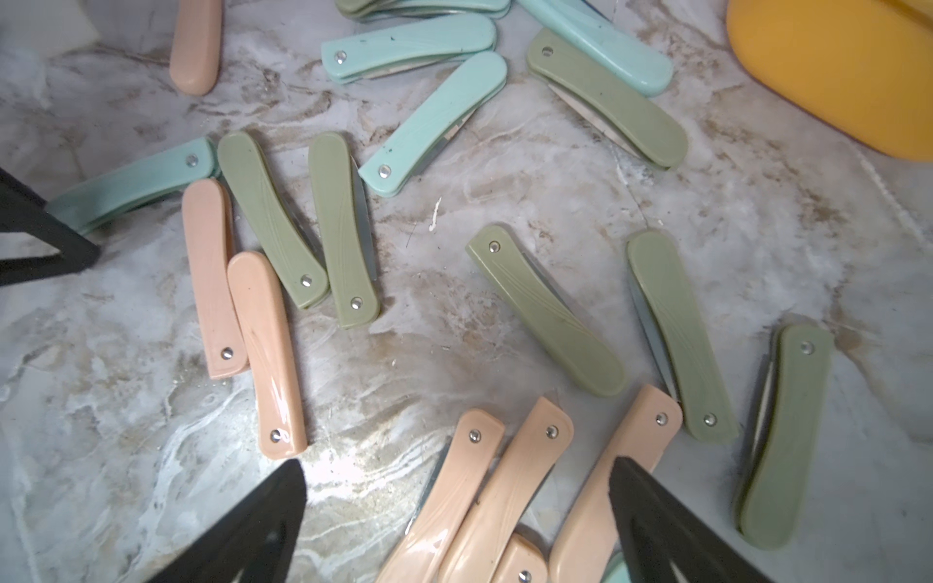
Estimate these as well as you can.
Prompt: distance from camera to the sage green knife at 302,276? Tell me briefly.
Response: Roughly 17.0 centimetres.

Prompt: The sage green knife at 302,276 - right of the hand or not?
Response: No.

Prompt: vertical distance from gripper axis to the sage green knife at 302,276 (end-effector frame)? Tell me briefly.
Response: A correction of 1.8 centimetres up.

